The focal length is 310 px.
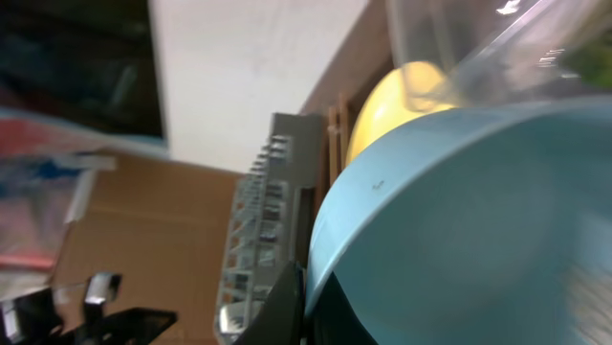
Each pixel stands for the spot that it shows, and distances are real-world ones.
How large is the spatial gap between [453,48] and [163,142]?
1.049 meters

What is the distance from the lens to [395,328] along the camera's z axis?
0.145 meters

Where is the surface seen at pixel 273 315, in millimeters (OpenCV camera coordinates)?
(-6, 31, 66)

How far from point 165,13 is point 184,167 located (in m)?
0.694

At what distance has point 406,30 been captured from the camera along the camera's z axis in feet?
1.251

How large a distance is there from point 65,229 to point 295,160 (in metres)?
0.864

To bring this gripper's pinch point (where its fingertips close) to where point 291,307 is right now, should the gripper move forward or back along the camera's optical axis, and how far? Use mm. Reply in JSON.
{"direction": "back", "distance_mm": 25}

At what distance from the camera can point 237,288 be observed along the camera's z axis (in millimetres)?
927

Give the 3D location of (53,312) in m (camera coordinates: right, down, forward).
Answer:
(-0.362, 0.205, 0.445)

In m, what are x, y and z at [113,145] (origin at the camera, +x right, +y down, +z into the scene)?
(-0.691, -0.094, 1.123)

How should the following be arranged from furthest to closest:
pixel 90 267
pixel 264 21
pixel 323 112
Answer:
pixel 90 267 → pixel 323 112 → pixel 264 21

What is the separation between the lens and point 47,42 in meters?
0.781

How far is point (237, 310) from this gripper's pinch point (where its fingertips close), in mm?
689

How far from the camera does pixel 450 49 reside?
0.292 m

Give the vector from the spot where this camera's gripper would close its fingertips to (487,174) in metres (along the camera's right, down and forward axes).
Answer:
(0.079, -0.033, 0.037)

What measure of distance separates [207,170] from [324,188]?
0.785 meters

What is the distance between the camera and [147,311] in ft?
1.671

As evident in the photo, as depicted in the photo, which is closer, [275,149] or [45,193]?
[275,149]

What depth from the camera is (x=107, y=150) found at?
1.112m

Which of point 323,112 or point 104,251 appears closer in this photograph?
point 323,112

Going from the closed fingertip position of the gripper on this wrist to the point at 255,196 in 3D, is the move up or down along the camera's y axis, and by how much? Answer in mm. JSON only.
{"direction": "down", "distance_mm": 49}

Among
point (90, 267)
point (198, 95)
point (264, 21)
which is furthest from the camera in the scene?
point (90, 267)

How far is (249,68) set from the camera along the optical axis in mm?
701

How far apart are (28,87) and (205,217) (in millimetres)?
672

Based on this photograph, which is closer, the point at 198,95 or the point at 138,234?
the point at 198,95

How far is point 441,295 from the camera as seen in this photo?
150 millimetres

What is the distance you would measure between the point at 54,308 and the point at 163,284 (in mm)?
612
